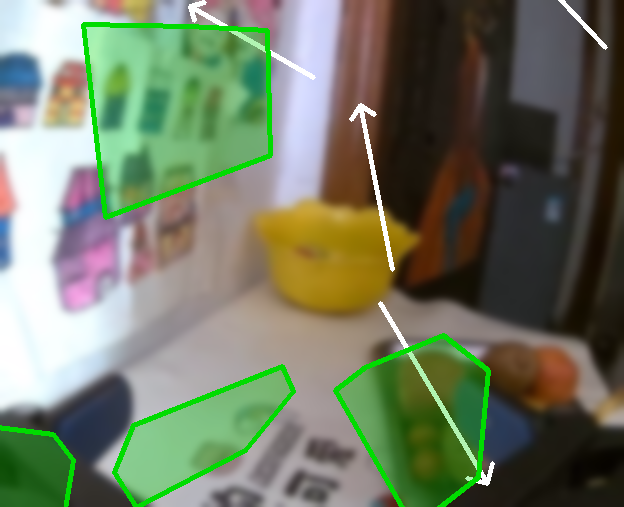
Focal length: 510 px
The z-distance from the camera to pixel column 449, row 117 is 113.5 cm.
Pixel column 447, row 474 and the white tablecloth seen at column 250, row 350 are 26.0 cm apart.
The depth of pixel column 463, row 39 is 111.8 cm.
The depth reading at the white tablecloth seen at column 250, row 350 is 52.8 cm.
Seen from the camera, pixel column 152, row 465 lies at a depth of 31.6 cm.
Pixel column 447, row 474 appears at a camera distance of 33.8 cm.
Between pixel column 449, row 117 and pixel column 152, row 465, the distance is 104.0 cm.
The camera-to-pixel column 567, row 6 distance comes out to 220.4 cm.
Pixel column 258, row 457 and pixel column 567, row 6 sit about 275.3 cm from each other.
